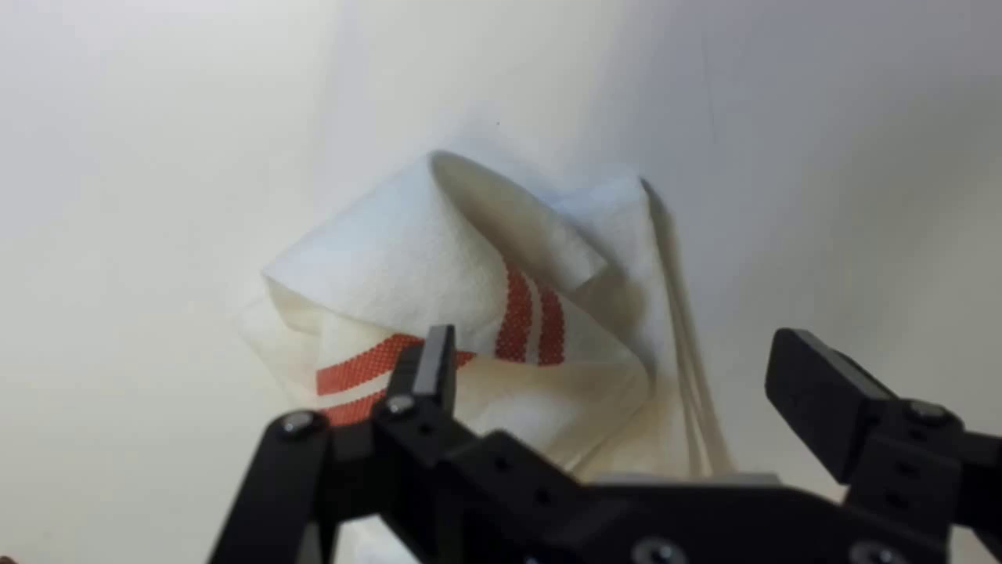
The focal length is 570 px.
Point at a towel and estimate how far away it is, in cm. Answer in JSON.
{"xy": [485, 259], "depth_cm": 16.7}
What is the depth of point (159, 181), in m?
0.243
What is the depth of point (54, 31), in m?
0.231
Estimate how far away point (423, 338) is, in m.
0.184
